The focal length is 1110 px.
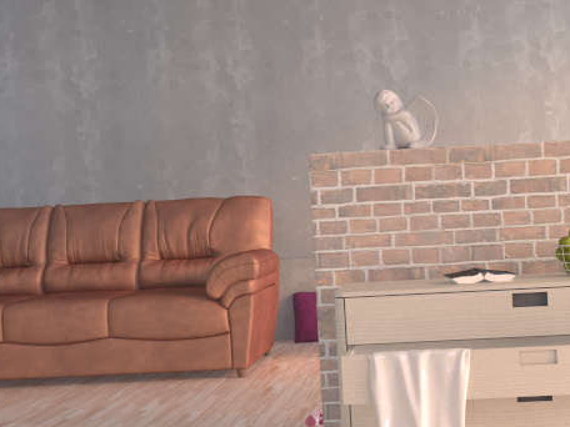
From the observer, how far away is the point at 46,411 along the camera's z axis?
521 centimetres

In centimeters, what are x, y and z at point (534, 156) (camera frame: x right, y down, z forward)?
(85, -19, 371)

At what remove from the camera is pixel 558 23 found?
23.8 ft

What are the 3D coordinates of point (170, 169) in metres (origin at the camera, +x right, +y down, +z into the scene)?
(-0.76, -0.30, 7.63)

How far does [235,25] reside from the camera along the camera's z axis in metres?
7.55

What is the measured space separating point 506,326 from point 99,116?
491 cm

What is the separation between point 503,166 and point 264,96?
156 inches

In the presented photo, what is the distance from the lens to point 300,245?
24.6 ft

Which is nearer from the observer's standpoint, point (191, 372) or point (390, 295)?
point (390, 295)

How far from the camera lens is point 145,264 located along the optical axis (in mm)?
6531

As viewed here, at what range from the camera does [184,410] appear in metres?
4.99

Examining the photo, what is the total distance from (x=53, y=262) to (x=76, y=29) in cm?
187

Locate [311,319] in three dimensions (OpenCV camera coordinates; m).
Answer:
(0.18, 0.68, 7.15)

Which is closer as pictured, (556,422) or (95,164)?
(556,422)

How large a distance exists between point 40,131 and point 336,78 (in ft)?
6.71

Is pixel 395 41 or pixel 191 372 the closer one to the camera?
pixel 191 372

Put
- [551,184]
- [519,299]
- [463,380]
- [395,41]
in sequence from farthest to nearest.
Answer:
[395,41]
[551,184]
[519,299]
[463,380]

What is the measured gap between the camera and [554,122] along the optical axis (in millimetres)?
7258

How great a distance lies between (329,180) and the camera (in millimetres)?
3807

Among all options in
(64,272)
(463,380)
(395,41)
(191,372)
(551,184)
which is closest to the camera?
(463,380)

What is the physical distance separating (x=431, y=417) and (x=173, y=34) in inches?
196

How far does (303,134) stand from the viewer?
7.50m

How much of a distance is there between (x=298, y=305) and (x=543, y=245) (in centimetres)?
364
